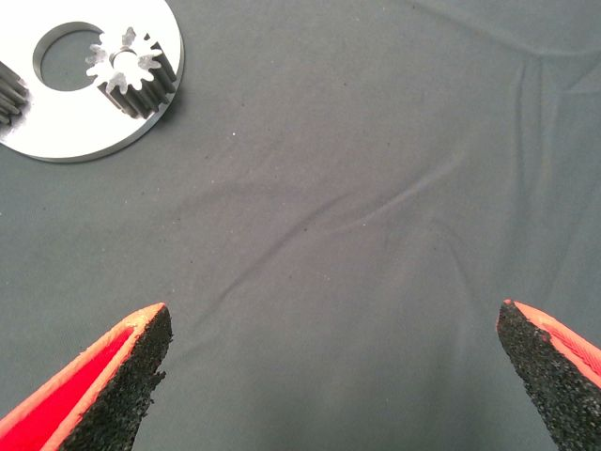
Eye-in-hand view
> If I'm looking through this camera, how far away is the spot at (98, 267)?
[A] 24 in
[B] 8 in
[C] 14 in
[B]
> Distance, the spot at (158, 102) to the spot at (571, 298)?
[A] 3 in
[B] 5 in
[C] 10 in
[D] 7 in
[C]
> Estimate the distance between the camera and the seated gear at (132, 66).
[A] 2 in
[B] 4 in
[C] 15 in
[D] 7 in
[D]
> Taking depth into account, what's the distance between the spot at (98, 267) and the seated gear at (132, 66)?
[A] 9 in
[B] 3 in
[C] 4 in
[D] 6 in
[C]
> What's the range from the camera to the spot at (323, 288)?
[A] 4 in
[B] 8 in
[B]
> Depth to the spot at (158, 102), please.
[A] 8 in
[B] 5 in
[A]
> What is the Euclidean distance between the spot at (323, 288) and the spot at (586, 186)?
[A] 7 in
[B] 3 in
[A]
> Work out how far the spot at (159, 128) is from the camera's viewpoint.
[A] 9 in
[B] 34 in
[C] 17 in
[D] 67 in
[A]
